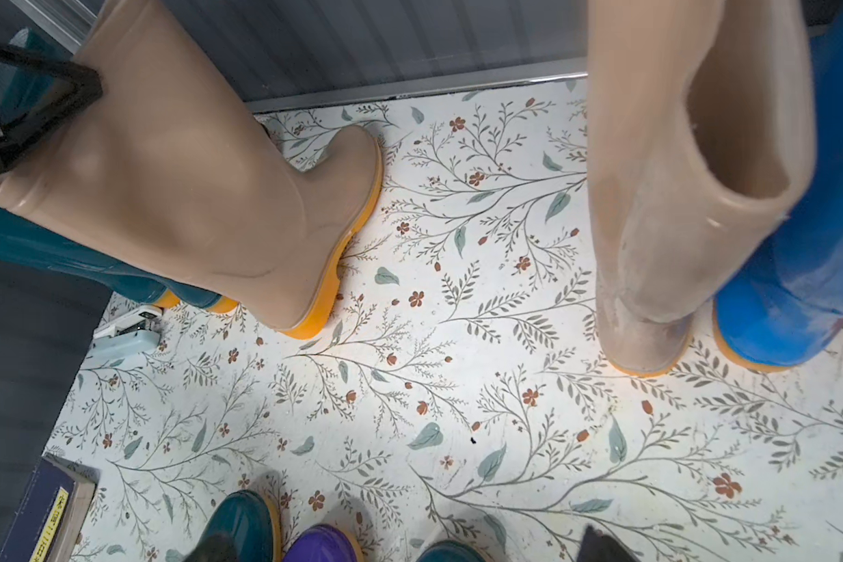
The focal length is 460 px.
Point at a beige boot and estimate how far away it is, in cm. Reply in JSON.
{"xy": [175, 181], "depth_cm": 32.9}
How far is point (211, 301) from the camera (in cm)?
53.3
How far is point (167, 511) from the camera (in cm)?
49.8
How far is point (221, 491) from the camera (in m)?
0.476
